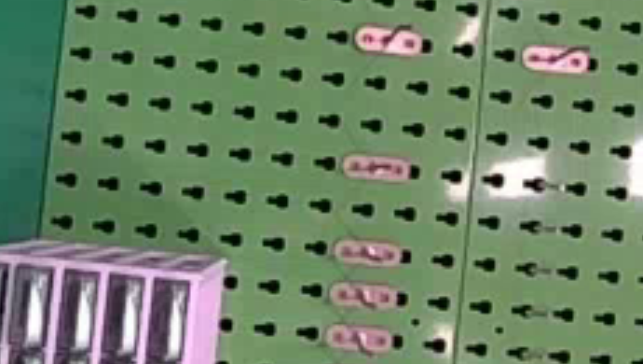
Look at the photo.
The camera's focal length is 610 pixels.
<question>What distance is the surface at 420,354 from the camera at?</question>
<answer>71 centimeters</answer>
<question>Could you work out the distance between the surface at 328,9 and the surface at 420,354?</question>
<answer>42 centimeters</answer>
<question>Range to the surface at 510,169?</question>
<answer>71 centimeters</answer>
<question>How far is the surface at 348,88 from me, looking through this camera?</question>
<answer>71 centimeters</answer>
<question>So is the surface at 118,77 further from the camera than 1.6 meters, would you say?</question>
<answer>no</answer>
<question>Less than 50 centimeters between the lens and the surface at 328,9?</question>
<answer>no</answer>
